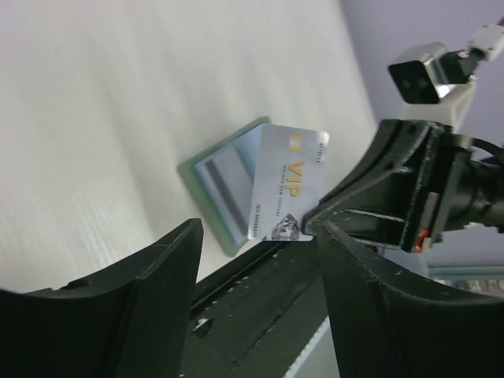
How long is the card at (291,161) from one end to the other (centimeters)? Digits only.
8.1
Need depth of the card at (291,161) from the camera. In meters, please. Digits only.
0.216
